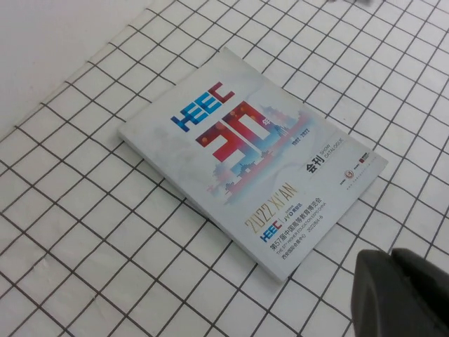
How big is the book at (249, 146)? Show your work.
Physical span ≈ 29.9 cm
Endpoints: (180, 83), (334, 223)
Span in pixels = √((334 − 180)² + (223 − 83)²) = 208 px
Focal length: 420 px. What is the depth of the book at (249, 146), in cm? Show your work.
Depth = focal length × physical span ÷ span in pixels = 420 × 29.9 ÷ 208 = 60.4 cm
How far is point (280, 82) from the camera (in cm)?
65.9
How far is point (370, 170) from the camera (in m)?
0.564
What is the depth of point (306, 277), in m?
0.495
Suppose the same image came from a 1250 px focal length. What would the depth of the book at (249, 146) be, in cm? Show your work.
Depth = focal length × physical span ÷ span in pixels = 1250 × 29.9 ÷ 208 = 179.7 cm
